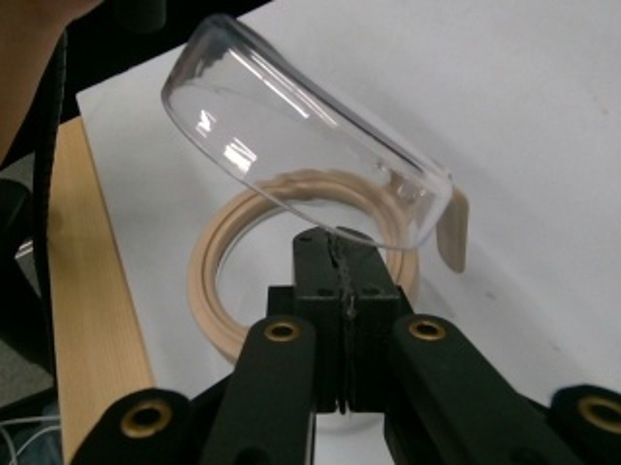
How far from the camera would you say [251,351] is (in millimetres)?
64

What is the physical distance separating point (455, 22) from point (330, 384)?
37.7 cm

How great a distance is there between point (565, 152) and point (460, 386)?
25.7 cm

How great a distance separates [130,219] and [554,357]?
0.889 ft

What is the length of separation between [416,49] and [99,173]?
281 millimetres

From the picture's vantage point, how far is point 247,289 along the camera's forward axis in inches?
9.79

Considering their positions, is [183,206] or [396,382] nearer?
[396,382]

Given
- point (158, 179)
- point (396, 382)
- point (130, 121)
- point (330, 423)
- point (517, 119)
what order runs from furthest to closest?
1. point (130, 121)
2. point (158, 179)
3. point (517, 119)
4. point (330, 423)
5. point (396, 382)

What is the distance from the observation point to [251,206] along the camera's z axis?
0.160m

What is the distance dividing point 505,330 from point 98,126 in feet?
1.195

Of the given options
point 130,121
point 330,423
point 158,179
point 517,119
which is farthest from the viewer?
point 130,121

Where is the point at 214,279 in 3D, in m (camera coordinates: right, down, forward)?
(-0.034, 0.017, 0.146)

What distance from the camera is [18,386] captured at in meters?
1.000

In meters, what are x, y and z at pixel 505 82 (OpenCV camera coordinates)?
(0.141, -0.109, 0.310)

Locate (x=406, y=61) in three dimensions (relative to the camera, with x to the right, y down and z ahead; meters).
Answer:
(0.078, -0.141, 0.348)

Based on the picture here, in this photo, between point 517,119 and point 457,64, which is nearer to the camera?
point 517,119

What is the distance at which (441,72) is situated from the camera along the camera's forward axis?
330 millimetres

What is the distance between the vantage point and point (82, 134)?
379 mm

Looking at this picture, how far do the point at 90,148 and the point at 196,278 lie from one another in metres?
0.283

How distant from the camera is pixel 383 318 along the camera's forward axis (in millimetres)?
74

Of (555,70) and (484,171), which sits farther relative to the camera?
(555,70)

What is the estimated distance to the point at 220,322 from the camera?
13.3cm

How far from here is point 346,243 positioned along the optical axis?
0.101m
